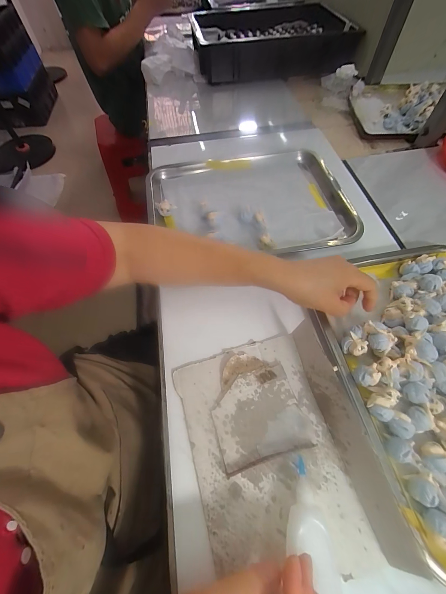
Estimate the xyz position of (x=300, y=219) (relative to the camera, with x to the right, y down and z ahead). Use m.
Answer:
(0.139, -0.140, 0.458)

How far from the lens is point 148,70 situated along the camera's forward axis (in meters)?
0.847

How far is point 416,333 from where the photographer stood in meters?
0.307

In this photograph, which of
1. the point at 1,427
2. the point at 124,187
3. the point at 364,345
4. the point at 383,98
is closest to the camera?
the point at 1,427

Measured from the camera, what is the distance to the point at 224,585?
0.195 m

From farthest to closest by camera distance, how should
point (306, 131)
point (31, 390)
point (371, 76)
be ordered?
point (371, 76)
point (306, 131)
point (31, 390)

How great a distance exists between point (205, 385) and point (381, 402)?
0.650 ft

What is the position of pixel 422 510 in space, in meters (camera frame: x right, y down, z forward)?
(0.197, 0.210, 0.251)

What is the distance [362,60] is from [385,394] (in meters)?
0.954

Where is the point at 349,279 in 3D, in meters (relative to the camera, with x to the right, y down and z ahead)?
(0.141, -0.020, 0.284)

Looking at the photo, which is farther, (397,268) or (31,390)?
(397,268)

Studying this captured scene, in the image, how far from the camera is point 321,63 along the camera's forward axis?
0.781 m

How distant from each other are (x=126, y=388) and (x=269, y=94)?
0.993 meters

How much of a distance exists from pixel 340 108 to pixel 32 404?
0.871 metres

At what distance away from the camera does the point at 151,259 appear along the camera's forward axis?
11.87 inches

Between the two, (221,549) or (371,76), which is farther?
(371,76)

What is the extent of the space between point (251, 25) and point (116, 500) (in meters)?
1.311

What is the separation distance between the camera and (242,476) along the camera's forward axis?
0.887ft

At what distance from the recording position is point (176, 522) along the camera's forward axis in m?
0.260

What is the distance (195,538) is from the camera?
0.827 feet

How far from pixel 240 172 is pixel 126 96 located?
0.727 meters

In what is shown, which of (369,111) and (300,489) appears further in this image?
(369,111)

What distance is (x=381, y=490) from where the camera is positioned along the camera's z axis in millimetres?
235
